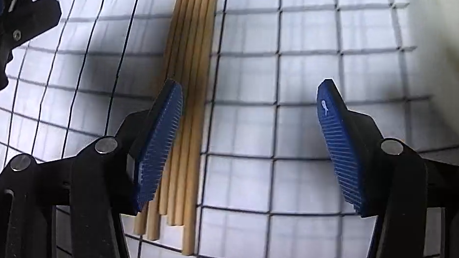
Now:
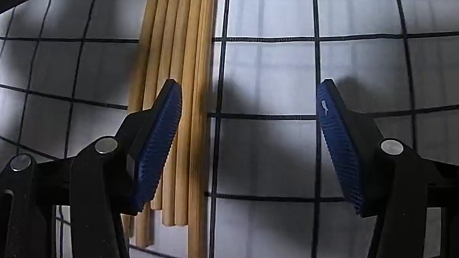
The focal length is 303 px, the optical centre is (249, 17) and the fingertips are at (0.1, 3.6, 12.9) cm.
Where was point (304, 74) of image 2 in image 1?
[266, 128]
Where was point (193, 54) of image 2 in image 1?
[191, 111]
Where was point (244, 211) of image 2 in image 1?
[224, 221]
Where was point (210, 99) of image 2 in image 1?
[201, 141]
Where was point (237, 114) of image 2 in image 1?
[221, 153]
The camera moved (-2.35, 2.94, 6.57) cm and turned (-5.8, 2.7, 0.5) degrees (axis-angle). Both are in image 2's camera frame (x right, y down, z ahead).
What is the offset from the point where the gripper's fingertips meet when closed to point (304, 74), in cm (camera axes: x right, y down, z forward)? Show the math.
Same point in image 1: (266, 128)
Lens distortion: small
Corrected for the turn = (266, 128) rotated by (5.8, -2.7, -0.5) degrees = (252, 94)
Disparity in x = 252 − 304 = -52 px
Pixels from centre = 252 − 249 = 3 px
Depth = (focal length × move right − pixels from centre × move ahead) ÷ disparity = (303 × (-2.35) − 3 × 6.57) ÷ (-52) = (-712.05 − 19.71) ÷ (-52) = -731.76 ÷ (-52) = 14.1 cm
Right of the camera = (x − centre x) × depth ÷ focal length = (304 − 249) × 14.1 ÷ 303 = 2.6 cm
Down from the camera = (y − centre y) × depth ÷ focal length = (74 − 17) × 14.1 ÷ 303 = 2.7 cm
From the fingertips = (right, down, depth) − fingertips = (2.6, 2.7, 14.1) − (0.1, 3.6, 12.9) = (2.5, -0.9, 1.2) cm
Between the fingers? maybe
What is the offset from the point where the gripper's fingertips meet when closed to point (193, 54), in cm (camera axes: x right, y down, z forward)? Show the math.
Same point in image 1: (191, 111)
Lens distortion: too large to triangulate
Depth by eye ≈ 15.2 cm
Right of the camera = (x − centre x) × depth ÷ focal length = (193 − 249) × 15.2 ÷ 303 = -2.8 cm
Down from the camera = (y − centre y) × depth ÷ focal length = (54 − 17) × 15.2 ÷ 303 = 1.9 cm
From the fingertips = (right, down, depth) − fingertips = (-2.8, 1.9, 15.2) − (0.1, 3.6, 12.9) = (-2.9, -1.7, 2.3) cm
Between the fingers? no
